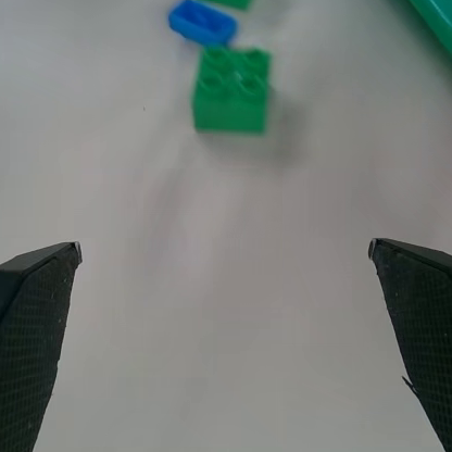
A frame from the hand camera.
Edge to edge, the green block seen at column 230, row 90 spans 3.1 cm.
